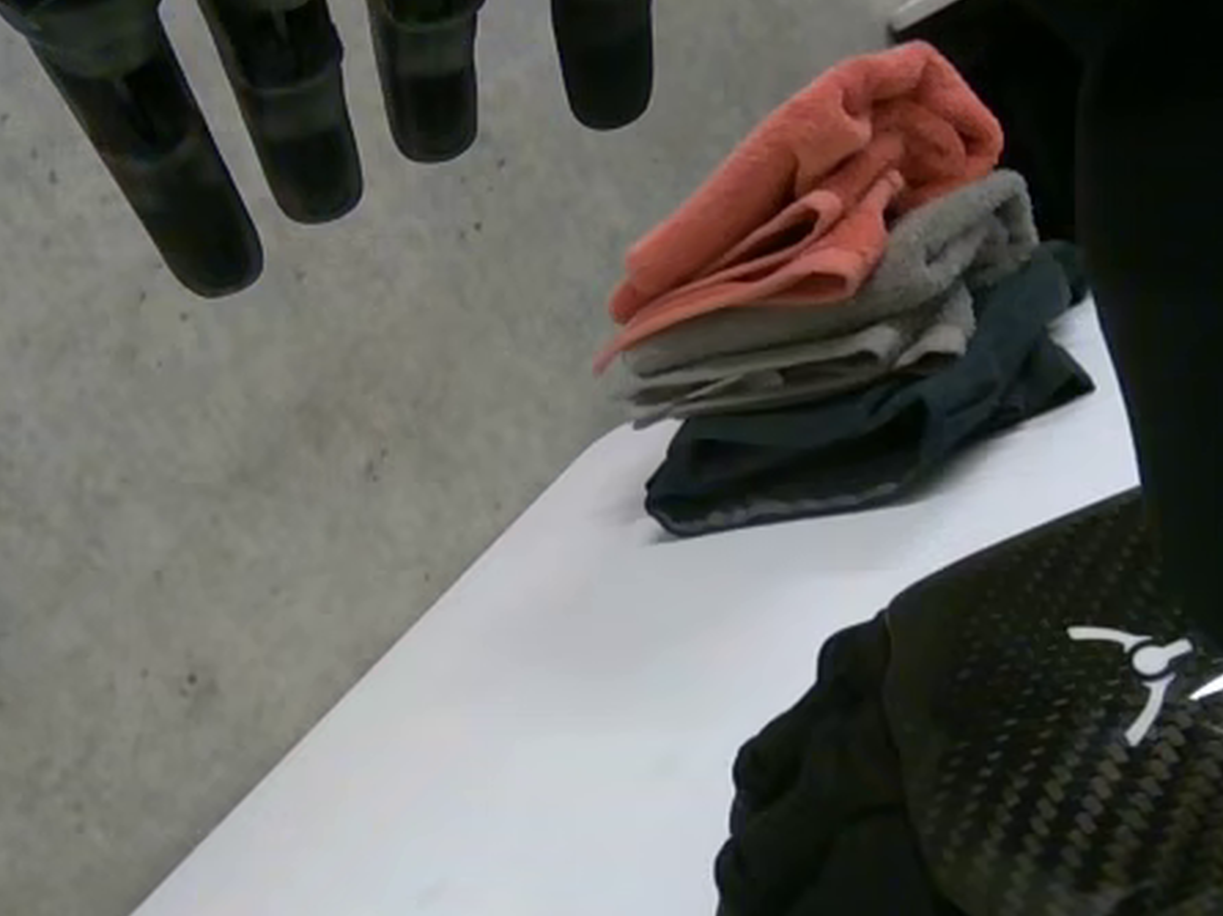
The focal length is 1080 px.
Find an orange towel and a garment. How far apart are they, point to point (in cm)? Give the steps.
Orange towel: at (889, 130), depth ≈ 54.6 cm
Garment: at (741, 470), depth ≈ 58.7 cm
Difference across the image ≈ 18.5 cm
Depth difference = 58.7 − 54.6 = 4.1 cm
Distance = √(difference across the image² + depth difference²) = √(18.5² + 4.1²) = 18.9 cm
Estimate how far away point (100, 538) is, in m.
0.64
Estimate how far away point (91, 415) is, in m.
0.64
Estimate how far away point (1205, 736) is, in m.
0.16
